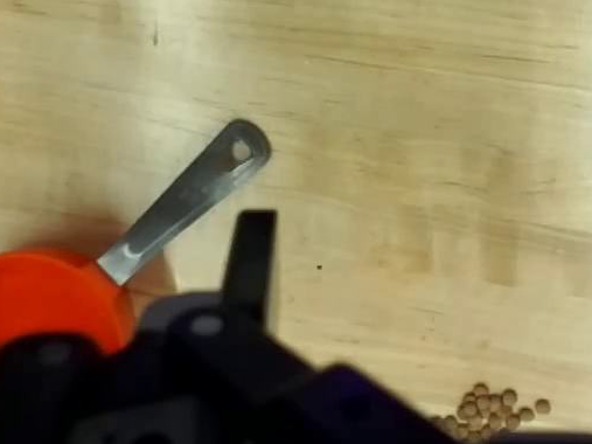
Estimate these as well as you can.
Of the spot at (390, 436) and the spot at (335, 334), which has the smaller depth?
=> the spot at (390, 436)
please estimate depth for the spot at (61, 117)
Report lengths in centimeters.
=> 33.7 cm
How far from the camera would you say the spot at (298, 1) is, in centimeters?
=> 31.2 cm
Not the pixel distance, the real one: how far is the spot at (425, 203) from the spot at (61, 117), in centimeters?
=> 14.4 cm
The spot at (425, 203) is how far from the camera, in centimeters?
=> 32.7 cm
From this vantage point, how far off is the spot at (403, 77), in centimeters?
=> 31.5 cm
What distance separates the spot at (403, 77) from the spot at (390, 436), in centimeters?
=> 24.0 cm
